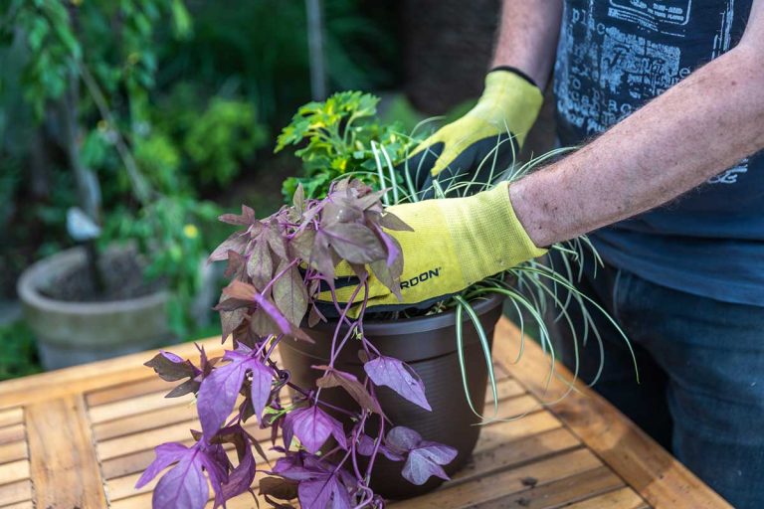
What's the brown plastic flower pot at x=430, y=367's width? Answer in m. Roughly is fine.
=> About 0.2 m.
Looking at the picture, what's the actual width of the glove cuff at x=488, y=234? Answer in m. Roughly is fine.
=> About 0.1 m.
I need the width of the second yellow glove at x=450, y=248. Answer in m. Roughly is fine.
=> About 0.1 m.
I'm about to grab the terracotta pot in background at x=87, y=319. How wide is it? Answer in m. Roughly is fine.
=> About 0.4 m.
